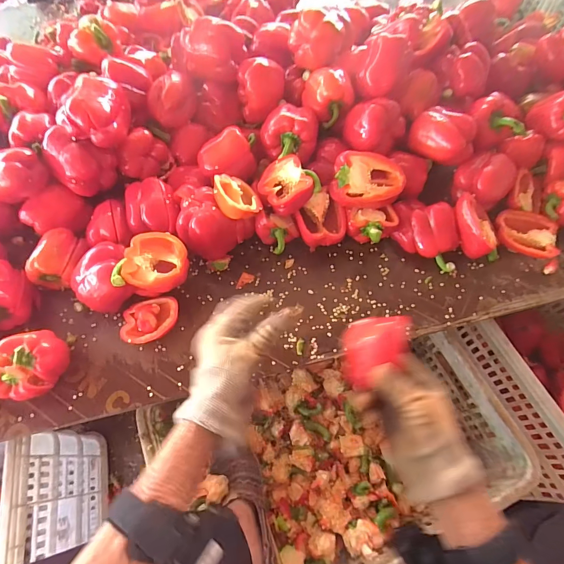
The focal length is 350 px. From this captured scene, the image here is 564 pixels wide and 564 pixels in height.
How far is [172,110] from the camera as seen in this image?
23.17 inches

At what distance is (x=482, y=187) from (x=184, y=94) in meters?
0.517

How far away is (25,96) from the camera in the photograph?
0.561 m

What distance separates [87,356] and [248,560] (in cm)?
35.1

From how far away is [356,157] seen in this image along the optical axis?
52.3 cm

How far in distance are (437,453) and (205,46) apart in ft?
2.193

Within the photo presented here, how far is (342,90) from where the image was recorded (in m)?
0.553

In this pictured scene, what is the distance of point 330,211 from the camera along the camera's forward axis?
0.584m

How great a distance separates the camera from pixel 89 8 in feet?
2.642

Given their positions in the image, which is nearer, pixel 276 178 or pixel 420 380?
pixel 420 380

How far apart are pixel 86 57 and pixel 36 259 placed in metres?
0.368

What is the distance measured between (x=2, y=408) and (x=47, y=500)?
8.28 inches

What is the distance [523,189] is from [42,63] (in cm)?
84.6

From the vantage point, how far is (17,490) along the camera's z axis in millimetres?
497

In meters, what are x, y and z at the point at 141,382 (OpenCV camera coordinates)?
(-0.197, 0.140, 0.488)

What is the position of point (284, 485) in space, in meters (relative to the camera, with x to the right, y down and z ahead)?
(0.004, 0.336, 0.576)

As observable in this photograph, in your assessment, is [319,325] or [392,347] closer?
[392,347]

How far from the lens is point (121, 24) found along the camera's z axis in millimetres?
763

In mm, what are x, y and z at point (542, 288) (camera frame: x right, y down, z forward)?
(403, 9, 540)

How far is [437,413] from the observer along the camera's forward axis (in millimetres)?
331

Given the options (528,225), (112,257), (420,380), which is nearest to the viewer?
(420,380)

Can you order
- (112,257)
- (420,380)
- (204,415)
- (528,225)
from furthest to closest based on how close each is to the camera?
1. (528,225)
2. (112,257)
3. (420,380)
4. (204,415)

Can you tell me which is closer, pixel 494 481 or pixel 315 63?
pixel 494 481
